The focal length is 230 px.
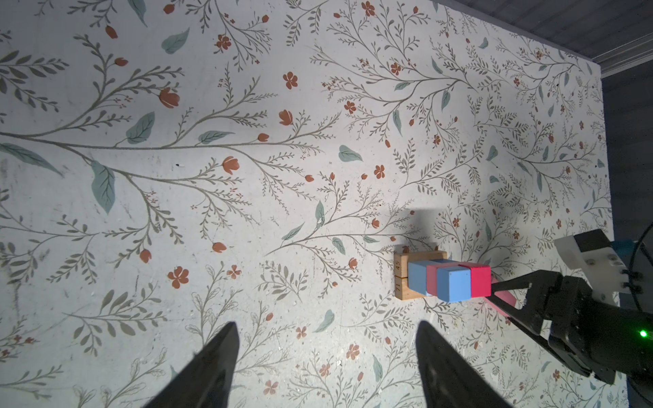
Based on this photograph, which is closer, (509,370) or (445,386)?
(445,386)

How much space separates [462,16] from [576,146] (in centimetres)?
35.5

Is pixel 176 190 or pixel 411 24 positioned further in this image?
pixel 411 24

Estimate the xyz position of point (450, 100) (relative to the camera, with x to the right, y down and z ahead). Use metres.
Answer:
(0.183, -0.144, 0.339)

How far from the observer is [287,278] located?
0.788 feet

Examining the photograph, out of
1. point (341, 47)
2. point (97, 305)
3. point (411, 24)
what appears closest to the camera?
point (97, 305)

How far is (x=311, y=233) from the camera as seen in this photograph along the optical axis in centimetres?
25.2

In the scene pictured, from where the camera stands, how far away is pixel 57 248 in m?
0.176

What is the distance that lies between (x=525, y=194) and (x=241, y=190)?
0.461 m

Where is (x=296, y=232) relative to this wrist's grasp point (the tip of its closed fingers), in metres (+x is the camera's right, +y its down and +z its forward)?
(-0.032, -0.023, 0.151)

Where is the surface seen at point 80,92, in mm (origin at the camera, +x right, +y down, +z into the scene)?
(-199, -84, 185)

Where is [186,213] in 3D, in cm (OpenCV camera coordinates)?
(-12.8, 0.8, 20.9)

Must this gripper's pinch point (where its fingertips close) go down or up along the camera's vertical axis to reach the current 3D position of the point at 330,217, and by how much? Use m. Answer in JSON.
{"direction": "up", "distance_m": 0.037}

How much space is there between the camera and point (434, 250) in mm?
314

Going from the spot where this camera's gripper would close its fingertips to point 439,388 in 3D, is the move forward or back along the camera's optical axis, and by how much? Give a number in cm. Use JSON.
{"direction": "back", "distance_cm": 1.7}

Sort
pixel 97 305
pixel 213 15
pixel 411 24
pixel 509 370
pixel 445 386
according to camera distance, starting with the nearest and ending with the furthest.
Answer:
pixel 445 386, pixel 97 305, pixel 213 15, pixel 411 24, pixel 509 370

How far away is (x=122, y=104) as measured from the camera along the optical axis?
0.195 metres

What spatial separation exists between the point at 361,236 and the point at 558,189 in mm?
436

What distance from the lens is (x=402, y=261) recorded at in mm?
278

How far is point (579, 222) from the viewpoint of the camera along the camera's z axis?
455 millimetres

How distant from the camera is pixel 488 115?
0.369 metres

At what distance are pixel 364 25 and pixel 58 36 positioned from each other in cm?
29.5

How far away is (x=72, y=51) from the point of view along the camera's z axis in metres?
0.184

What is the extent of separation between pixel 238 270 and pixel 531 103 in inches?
21.53

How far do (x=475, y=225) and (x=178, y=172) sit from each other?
0.390 meters

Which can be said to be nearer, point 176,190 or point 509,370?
point 176,190

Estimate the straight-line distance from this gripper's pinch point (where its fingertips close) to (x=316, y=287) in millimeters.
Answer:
161
